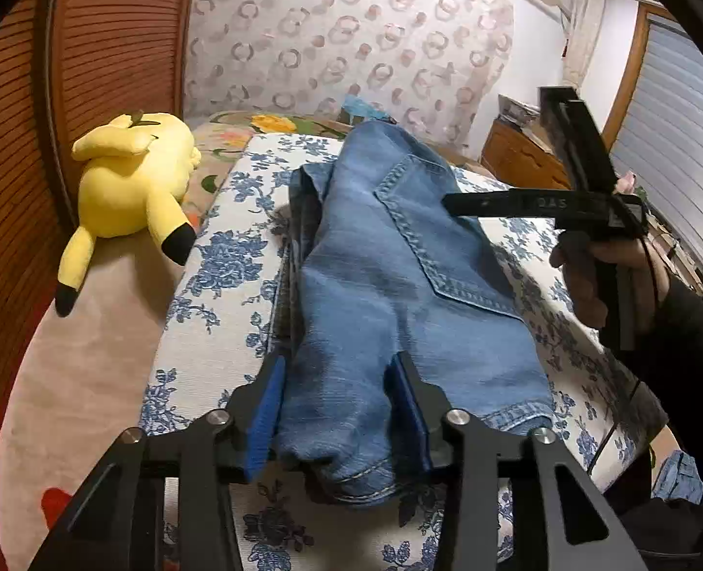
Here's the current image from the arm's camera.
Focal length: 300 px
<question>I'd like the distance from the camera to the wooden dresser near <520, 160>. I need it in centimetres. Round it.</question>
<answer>173 cm</answer>
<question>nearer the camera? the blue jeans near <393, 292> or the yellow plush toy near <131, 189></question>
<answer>the blue jeans</answer>
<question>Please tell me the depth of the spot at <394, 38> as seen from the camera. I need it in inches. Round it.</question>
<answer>58 in</answer>
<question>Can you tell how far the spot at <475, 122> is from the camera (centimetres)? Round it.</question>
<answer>194 cm</answer>
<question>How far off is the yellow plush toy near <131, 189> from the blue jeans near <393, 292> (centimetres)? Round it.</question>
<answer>46 cm</answer>
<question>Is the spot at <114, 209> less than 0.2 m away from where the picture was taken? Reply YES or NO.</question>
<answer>NO</answer>
